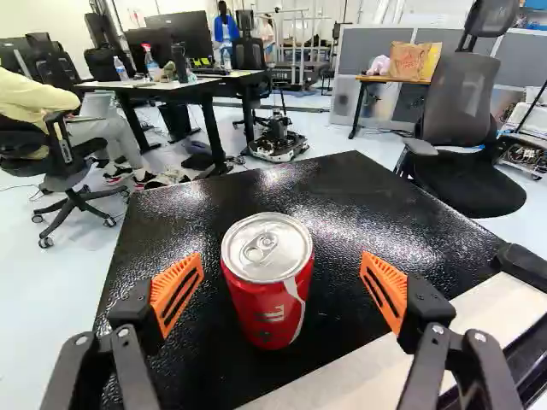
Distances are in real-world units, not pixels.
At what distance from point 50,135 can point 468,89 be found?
2221 mm

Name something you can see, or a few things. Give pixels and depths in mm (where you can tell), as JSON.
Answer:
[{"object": "can", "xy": [271, 312], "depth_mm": 125}, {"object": "desk", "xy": [197, 85]}]

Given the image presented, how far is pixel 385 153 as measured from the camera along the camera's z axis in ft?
7.949

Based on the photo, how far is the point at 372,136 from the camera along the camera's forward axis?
287.6cm

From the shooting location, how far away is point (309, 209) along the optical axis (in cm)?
30.8

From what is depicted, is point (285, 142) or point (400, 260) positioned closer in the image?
point (400, 260)

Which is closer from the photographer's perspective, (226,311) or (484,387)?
(484,387)

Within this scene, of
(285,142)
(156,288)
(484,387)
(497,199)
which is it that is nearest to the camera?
(484,387)

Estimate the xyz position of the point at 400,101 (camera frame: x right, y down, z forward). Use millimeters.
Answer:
(1623, -1527, 2774)

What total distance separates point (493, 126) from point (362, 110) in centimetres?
219.0

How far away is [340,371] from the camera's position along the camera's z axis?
0.500 ft

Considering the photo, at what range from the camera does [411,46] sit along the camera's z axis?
2011 mm

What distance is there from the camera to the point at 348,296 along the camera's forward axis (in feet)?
0.658

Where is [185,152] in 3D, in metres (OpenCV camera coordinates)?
(-1.206, -0.753, 2.541)

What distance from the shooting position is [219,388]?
146 mm

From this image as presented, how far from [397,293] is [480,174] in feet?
4.614

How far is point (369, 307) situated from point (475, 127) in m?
1.449

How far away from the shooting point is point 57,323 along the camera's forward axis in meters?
0.931
